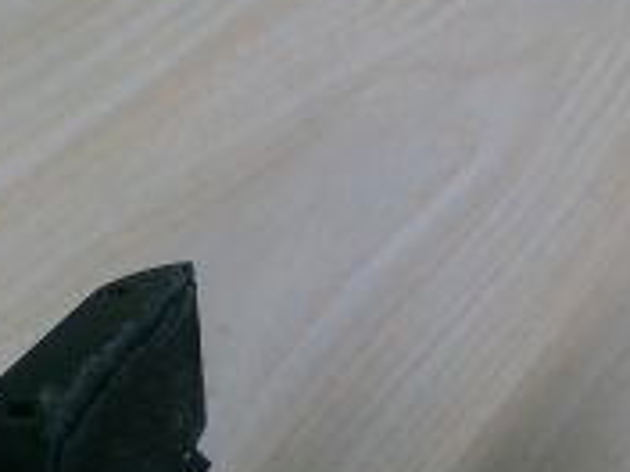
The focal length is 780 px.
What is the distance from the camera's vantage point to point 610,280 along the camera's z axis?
0.462 feet

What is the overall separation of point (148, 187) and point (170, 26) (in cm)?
4.0

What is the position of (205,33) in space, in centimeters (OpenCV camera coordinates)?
(-2.2, -4.3, 17.2)

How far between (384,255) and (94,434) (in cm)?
8.2

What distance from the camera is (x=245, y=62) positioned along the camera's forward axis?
0.17 m

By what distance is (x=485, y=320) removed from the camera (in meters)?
0.14

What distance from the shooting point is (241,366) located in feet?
0.45

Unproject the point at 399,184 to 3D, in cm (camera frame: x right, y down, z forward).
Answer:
(1.7, -1.0, 15.3)

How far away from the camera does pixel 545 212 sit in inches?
5.83

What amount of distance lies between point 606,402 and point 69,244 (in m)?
0.10

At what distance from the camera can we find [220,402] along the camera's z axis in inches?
5.27

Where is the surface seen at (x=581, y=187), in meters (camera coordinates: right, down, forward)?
(0.054, -0.010, 0.151)

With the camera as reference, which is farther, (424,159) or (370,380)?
(424,159)

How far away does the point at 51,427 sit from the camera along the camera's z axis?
0.07m

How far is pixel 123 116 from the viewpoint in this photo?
0.16m

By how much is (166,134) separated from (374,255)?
0.161ft

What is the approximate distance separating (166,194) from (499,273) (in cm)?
6.5

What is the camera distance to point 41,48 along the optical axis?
0.17 metres

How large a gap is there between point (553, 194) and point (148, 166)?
7.9 cm

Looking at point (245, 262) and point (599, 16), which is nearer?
point (245, 262)

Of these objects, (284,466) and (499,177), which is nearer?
(284,466)
